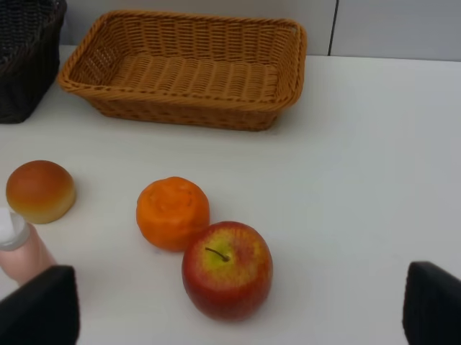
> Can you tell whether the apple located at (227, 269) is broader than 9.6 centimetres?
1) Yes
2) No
2) No
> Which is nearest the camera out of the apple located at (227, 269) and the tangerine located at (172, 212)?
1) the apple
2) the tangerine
1) the apple
